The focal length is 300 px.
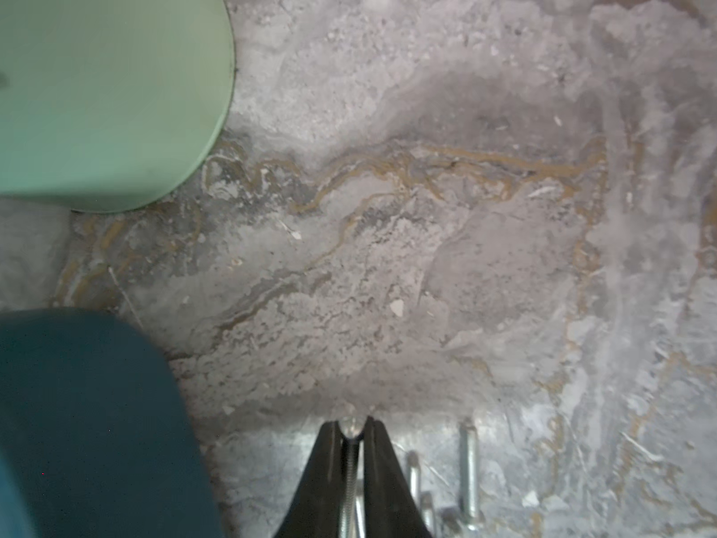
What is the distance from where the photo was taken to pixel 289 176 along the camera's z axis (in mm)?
115

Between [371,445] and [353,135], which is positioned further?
[353,135]

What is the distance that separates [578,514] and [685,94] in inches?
5.93

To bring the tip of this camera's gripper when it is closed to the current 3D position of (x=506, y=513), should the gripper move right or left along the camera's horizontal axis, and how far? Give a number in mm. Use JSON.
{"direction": "right", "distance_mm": 58}

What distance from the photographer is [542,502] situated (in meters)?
0.118

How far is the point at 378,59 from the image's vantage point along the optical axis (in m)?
0.112

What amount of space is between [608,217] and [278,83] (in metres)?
0.132

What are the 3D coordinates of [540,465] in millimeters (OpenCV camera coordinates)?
(70, 71, 118)

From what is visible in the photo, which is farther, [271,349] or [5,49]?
[271,349]

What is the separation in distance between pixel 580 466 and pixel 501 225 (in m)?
0.092

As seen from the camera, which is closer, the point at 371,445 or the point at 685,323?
the point at 371,445

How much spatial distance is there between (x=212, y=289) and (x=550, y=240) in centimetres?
13.1

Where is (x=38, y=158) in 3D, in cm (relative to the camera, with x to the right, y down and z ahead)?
(-7.9, -2.6, 7.3)

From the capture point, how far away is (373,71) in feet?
0.367

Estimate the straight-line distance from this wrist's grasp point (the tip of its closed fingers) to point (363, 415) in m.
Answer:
0.023

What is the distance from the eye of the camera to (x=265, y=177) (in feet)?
0.377

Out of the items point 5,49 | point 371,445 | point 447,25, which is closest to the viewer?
point 5,49

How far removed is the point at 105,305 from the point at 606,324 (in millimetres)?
195

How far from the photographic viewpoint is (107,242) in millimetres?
118

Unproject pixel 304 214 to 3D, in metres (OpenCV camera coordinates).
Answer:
(-0.021, -0.020, 0.115)

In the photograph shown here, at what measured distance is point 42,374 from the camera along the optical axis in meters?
0.068

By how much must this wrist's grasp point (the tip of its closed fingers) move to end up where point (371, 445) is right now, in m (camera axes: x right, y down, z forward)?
(0.004, -0.006, -0.016)

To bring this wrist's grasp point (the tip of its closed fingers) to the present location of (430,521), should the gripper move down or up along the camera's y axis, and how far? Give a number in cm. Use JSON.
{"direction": "down", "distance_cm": 4.1}

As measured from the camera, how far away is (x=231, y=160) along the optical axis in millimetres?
115

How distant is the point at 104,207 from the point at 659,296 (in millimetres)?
210

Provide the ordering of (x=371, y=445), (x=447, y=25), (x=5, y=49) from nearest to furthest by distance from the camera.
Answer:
(x=5, y=49) < (x=371, y=445) < (x=447, y=25)

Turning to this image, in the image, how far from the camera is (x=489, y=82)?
111 mm
